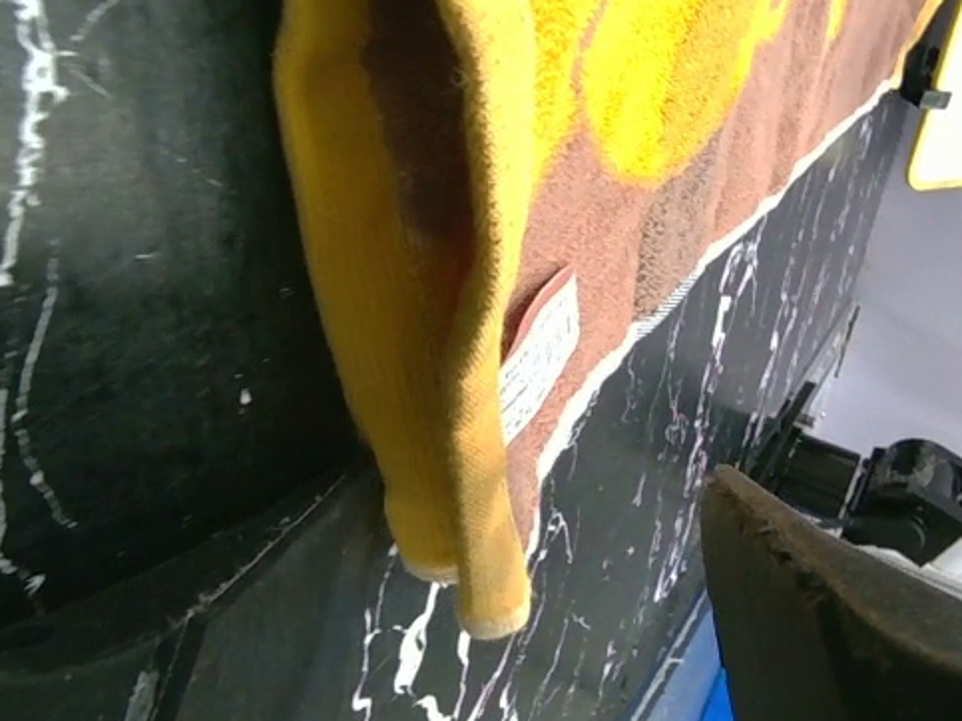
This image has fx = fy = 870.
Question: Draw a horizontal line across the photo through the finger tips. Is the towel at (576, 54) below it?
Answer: no

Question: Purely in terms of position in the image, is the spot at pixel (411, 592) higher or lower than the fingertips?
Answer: lower

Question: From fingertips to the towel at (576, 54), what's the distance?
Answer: 7.5 centimetres

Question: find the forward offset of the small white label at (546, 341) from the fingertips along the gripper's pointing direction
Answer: 3.4 centimetres

